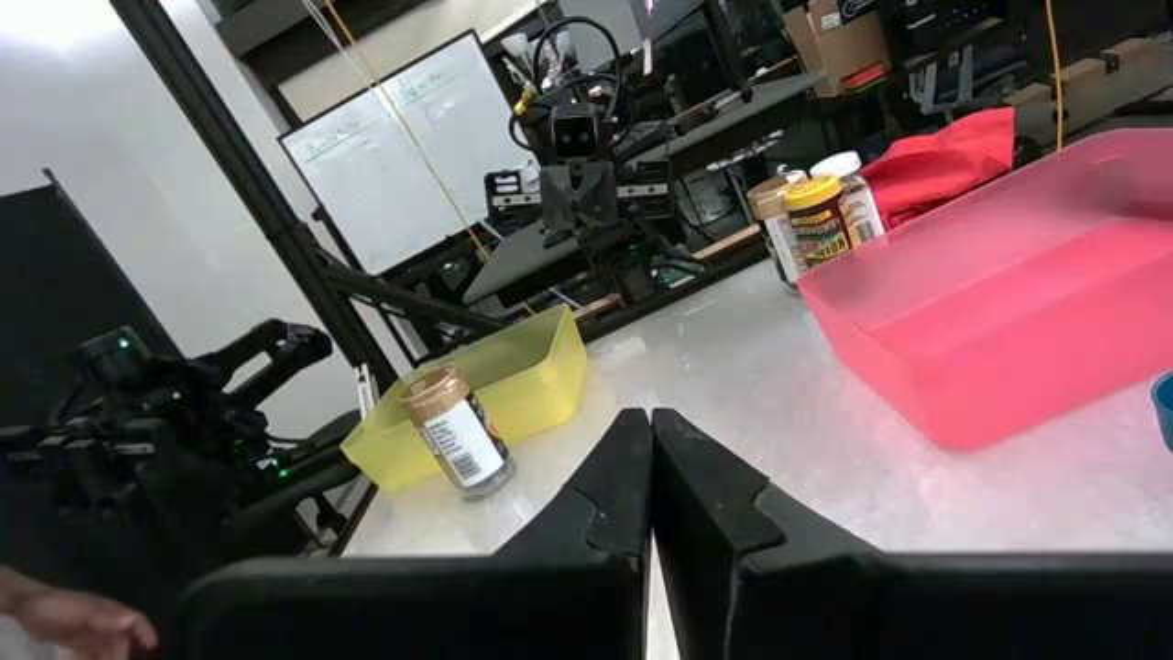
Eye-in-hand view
Q: Suppose the camera sits at the origin with axes x right, y down, z forward. Where, in centimetres, is the tan-lidded spice jar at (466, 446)?
A: (-11.2, 9.8, 51.2)
Q: Can you work out the 3D position of the lid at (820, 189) relative to the camera? Please use x right, y down, z forward and give the numbers in centimetres.
A: (19.0, -12.2, 50.6)
